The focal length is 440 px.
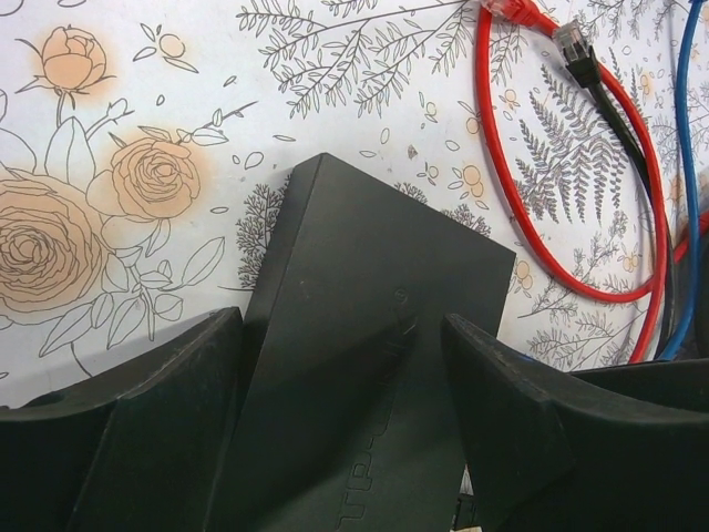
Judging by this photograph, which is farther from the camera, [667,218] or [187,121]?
[667,218]

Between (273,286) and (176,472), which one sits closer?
(176,472)

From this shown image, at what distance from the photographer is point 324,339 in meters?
0.14

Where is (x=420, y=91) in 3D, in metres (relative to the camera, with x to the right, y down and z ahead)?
(0.033, -0.080, 0.194)

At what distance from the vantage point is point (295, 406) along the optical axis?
135 millimetres

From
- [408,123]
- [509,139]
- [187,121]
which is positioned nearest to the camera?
[187,121]

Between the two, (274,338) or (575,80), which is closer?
(274,338)

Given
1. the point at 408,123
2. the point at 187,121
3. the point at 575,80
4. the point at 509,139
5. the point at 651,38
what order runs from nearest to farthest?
the point at 187,121 < the point at 408,123 < the point at 509,139 < the point at 575,80 < the point at 651,38

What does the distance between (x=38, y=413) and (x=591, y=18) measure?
1.066 feet

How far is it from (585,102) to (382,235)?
190 millimetres

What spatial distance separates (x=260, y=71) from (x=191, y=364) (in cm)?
10.9

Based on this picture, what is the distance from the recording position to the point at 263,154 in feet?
0.52

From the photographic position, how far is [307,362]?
13.7 centimetres

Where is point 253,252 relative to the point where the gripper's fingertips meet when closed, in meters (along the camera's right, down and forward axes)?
(-0.032, -0.024, 0.007)

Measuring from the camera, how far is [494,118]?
0.22 m

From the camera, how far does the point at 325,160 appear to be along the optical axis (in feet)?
0.46

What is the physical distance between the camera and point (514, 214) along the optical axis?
223mm

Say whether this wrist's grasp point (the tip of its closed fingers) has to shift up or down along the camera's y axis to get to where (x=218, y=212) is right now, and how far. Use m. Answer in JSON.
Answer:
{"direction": "up", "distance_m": 0.038}

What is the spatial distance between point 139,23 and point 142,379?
4.50 inches

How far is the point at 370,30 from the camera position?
0.18 metres

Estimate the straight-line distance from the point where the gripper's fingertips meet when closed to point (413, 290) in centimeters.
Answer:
2.9

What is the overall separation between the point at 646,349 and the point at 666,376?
194 mm

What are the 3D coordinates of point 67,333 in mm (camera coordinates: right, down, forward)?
(-83, 19, 128)

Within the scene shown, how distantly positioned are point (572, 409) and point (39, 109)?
0.15 m

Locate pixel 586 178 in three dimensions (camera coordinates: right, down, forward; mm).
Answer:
(145, -55, 259)

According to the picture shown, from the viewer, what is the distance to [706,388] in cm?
12.1

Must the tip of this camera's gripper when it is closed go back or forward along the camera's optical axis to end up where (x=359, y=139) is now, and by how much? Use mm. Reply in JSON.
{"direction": "forward", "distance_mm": 28}
